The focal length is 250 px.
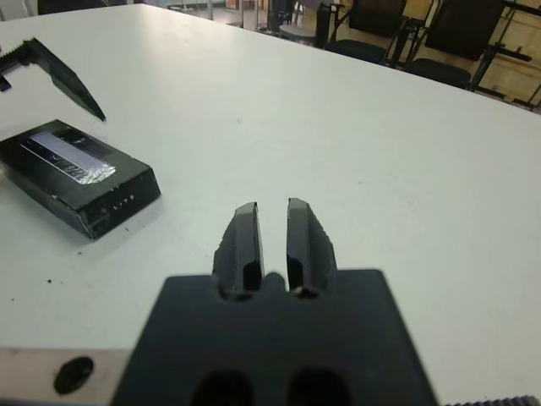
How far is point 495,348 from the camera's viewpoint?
5.38 inches

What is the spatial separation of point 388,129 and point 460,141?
91mm

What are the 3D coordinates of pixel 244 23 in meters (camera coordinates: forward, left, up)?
(3.833, 0.532, 2.977)

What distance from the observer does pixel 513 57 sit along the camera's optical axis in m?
1.80

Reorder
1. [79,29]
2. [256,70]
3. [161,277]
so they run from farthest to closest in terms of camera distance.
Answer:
[79,29], [256,70], [161,277]

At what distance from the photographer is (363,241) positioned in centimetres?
18.1

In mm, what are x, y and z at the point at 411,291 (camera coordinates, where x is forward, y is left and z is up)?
(157, -82, -47)

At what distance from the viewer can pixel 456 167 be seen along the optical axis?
0.879 ft

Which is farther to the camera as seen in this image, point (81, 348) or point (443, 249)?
point (443, 249)

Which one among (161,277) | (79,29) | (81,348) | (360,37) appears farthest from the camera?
(360,37)

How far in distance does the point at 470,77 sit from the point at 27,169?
255.5 cm

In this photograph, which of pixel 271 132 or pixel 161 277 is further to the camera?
pixel 271 132

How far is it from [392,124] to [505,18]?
2410mm

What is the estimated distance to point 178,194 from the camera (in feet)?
0.64

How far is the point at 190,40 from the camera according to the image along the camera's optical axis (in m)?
0.51

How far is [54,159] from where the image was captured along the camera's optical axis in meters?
0.17

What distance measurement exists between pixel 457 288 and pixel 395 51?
2.46 meters

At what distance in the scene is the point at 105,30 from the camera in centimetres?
51.1

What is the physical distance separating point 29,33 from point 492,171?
818mm

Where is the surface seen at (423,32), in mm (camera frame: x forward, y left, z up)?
(1988, -1164, 1485)

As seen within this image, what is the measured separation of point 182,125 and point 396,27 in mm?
2469

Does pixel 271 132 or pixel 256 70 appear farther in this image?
pixel 256 70

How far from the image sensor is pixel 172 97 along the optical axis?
1.030ft
